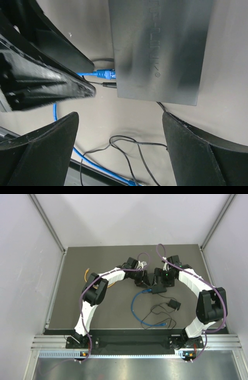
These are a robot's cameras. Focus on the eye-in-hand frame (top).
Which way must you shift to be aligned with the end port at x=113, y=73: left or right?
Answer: For the end port at x=113, y=73, it's left.
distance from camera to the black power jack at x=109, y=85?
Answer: 21.3 cm.
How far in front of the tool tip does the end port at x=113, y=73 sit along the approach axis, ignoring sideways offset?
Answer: Around 7.2 cm to go.
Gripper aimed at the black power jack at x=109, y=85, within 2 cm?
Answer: No.
